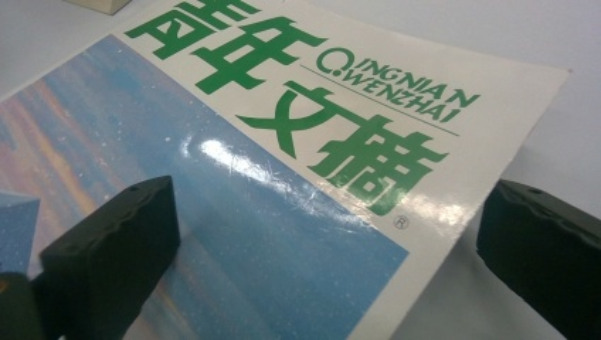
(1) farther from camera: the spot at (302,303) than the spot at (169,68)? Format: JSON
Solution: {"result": false}
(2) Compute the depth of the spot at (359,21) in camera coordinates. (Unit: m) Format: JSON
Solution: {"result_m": 0.153}
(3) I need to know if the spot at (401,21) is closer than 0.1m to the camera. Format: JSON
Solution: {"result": false}
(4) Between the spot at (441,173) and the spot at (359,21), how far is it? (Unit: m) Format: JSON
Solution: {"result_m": 0.093}
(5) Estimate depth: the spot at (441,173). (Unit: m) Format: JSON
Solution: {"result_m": 0.101}
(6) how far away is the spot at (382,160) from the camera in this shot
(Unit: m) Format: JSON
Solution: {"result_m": 0.109}
